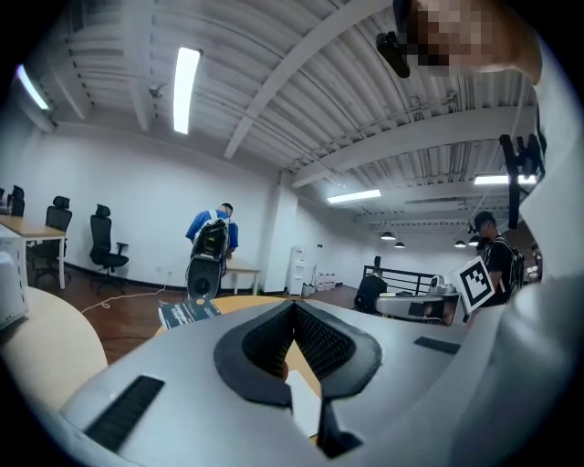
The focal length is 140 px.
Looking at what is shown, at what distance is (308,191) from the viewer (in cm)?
385.1

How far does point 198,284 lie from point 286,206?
7.957 ft

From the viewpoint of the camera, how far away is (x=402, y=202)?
345.4 cm

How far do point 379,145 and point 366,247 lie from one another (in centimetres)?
541.8

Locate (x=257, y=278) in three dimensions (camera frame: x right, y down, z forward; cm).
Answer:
(-54.2, 70.2, 201.5)

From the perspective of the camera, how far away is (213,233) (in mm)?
1248

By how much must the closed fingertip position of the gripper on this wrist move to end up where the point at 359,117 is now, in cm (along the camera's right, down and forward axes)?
(90.5, -166.5, 135.9)

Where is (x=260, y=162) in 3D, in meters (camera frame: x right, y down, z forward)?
(-0.746, -1.603, 2.901)

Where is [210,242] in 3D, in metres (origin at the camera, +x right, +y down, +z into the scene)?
(-0.820, 0.092, 1.242)

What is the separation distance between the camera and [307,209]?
12.811 feet

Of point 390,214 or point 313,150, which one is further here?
point 390,214

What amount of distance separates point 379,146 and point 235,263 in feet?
9.415

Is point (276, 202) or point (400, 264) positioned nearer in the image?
point (276, 202)

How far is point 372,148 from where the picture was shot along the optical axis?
5.551ft

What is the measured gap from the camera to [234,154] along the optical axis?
251.1 centimetres

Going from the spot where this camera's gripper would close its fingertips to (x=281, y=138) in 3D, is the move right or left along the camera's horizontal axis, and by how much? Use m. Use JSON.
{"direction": "left", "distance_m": 0.217}

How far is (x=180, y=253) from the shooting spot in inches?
79.69

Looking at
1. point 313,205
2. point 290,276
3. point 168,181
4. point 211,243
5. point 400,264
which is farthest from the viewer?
point 400,264

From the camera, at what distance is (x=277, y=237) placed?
9.938 ft

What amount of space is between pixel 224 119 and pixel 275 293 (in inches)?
140.84

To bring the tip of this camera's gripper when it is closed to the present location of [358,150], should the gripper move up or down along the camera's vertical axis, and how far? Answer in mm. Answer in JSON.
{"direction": "up", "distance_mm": 1379}

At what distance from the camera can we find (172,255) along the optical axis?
1.926 metres

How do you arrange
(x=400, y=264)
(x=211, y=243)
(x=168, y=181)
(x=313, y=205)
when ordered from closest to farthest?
(x=211, y=243)
(x=168, y=181)
(x=313, y=205)
(x=400, y=264)

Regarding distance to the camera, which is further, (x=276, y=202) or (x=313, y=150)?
(x=276, y=202)

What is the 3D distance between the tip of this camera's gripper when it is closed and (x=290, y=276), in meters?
3.393

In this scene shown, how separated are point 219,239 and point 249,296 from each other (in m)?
0.679

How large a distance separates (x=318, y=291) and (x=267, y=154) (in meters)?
3.879
